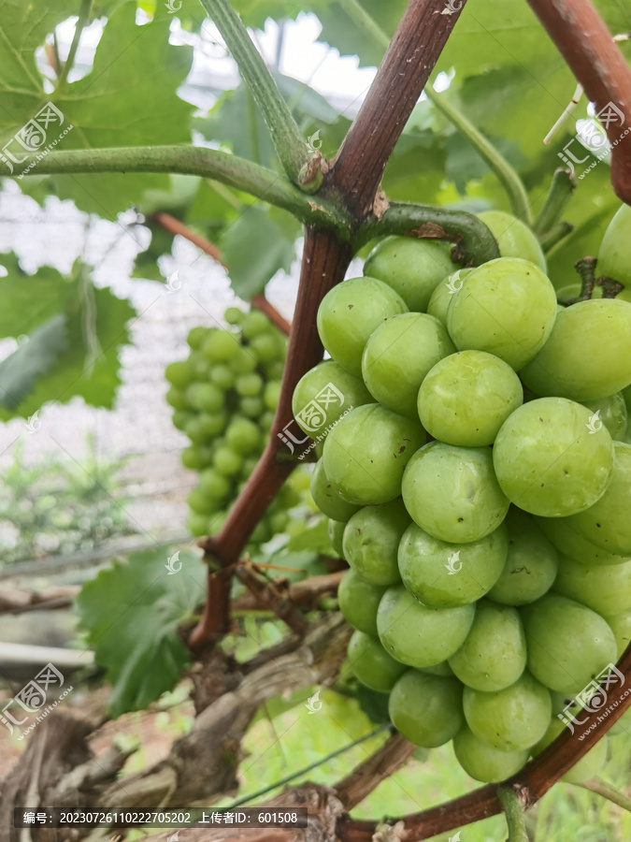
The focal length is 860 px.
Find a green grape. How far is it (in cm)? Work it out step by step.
Position in the image: (552, 457)
Endpoints: (509, 417), (597, 499)
Apparent size = √((597 - 509)² + (499 - 417)²) = 120 px
Actual size ≈ 2.6 cm
Distance = focal length · actual size / apparent size = 860 · 2.6 / 120 = 18.6 cm
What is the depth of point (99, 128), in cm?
29.3
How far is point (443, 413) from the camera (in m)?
0.188
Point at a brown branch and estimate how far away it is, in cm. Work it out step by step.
Position in the image: (275, 468)
Endpoints: (196, 647), (335, 236)
Apparent size = √((335 - 196)² + (647 - 236)²) = 434 px
Actual size ≈ 12.1 cm
Distance = focal length · actual size / apparent size = 860 · 12.1 / 434 = 24.0 cm
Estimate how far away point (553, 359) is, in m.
0.197
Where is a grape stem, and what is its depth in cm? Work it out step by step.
Position in the image: (554, 201)
Endpoints: (539, 239), (569, 170)
Apparent size = √((569 - 539)² + (239 - 170)²) = 75 px
Actual size ≈ 2.2 cm
Distance = focal length · actual size / apparent size = 860 · 2.2 / 75 = 25.2 cm
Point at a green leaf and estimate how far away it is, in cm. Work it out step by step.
Position in the image: (141, 623)
Endpoints: (119, 715), (158, 550)
Apparent size = √((158 - 119)² + (715 - 550)²) = 170 px
Actual size ≈ 6.3 cm
Distance = focal length · actual size / apparent size = 860 · 6.3 / 170 = 31.9 cm
